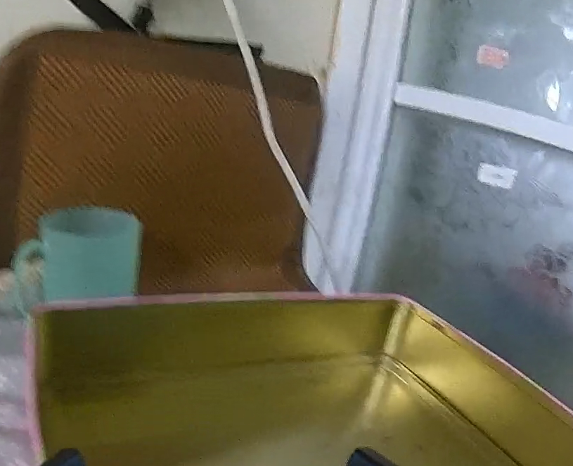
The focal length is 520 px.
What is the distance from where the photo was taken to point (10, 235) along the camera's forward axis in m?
0.376

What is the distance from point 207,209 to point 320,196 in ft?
0.540

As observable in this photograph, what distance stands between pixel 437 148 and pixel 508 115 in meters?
0.088

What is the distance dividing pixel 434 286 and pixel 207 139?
0.272 meters

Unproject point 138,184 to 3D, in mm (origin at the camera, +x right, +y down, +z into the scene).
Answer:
(-125, -44, 436)

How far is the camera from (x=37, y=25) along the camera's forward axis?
35.8cm

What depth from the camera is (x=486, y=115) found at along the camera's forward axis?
1.557ft

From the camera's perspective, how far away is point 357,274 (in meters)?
0.605

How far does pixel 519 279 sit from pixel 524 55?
0.211 metres

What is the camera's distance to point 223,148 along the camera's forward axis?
1.601ft

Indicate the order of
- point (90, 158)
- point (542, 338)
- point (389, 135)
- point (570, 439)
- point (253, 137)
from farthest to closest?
1. point (389, 135)
2. point (253, 137)
3. point (542, 338)
4. point (90, 158)
5. point (570, 439)

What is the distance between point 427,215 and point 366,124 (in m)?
0.118

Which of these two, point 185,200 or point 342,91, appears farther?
point 342,91

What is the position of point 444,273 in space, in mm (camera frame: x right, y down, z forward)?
(163, 37, 520)

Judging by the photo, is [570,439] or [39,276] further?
[39,276]

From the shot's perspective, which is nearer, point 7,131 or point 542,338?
point 7,131

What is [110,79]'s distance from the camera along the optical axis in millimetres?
391

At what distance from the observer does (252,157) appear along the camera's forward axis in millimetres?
517

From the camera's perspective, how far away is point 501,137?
1.529 feet

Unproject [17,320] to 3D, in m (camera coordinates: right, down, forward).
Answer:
(-0.215, 0.065, 0.376)

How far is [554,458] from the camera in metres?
0.286

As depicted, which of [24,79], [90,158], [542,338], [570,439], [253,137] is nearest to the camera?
[570,439]

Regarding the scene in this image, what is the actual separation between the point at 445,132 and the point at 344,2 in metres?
0.193
